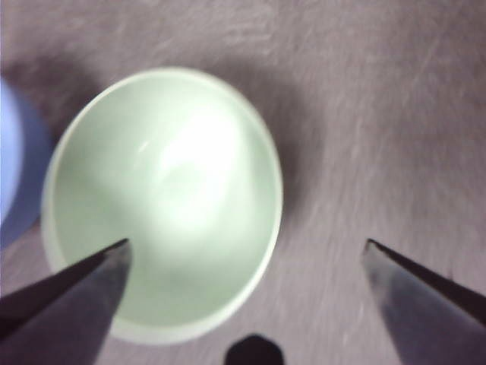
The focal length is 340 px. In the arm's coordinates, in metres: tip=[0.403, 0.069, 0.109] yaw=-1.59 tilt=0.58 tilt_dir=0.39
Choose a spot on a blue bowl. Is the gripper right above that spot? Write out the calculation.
Blue bowl: pixel (26, 146)
Going straight down, the gripper lands at: (288, 251)
Offset right in the picture ≈ -0.156 m
Offset up in the picture ≈ 0.063 m
Picture right, in the arm's axes = (cos(yaw), sin(yaw)) = (cos(-1.59), sin(-1.59)) = (-0.019, -1.000)
Picture up, in the arm's axes = (-sin(yaw), cos(yaw)) = (1.000, -0.019)
Move = offset right × picture right + offset up × picture up = -0.156 × (-0.019, -1.000) + 0.063 × (1.000, -0.019) = (0.066, 0.155) m
Target = tip + move = (0.403, 0.069) + (0.066, 0.155) = (0.469, 0.224) m
Length of the move = √(0.066² + 0.155²) = 0.168 m
Lined up (within 0.02 m)? 0.168 ≥ 0.02, so no
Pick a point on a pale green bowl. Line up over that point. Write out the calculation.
Pale green bowl: pixel (165, 165)
Going straight down, the gripper lands at: (288, 251)
Offset right in the picture ≈ -0.077 m
Offset up in the picture ≈ 0.055 m
Picture right, in the arm's axes = (cos(yaw), sin(yaw)) = (cos(-1.59), sin(-1.59)) = (-0.019, -1.000)
Picture up, in the arm's axes = (-sin(yaw), cos(yaw)) = (1.000, -0.019)
Move = offset right × picture right + offset up × picture up = -0.077 × (-0.019, -1.000) + 0.055 × (1.000, -0.019) = (0.056, 0.076) m
Target = tip + move = (0.403, 0.069) + (0.056, 0.076) = (0.459, 0.145) m
Length of the move = √(0.056² + 0.076²) = 0.094 m
Lined up before the move (within 0.02 m)? 0.094 ≥ 0.02, so no
